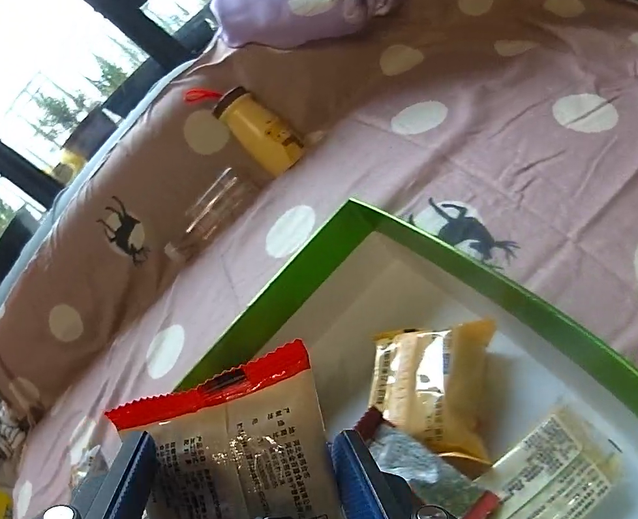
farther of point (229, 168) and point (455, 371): Point (229, 168)
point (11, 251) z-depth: 1.10 metres
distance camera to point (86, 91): 1.07 metres
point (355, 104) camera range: 0.54 metres
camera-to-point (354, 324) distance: 0.30 metres
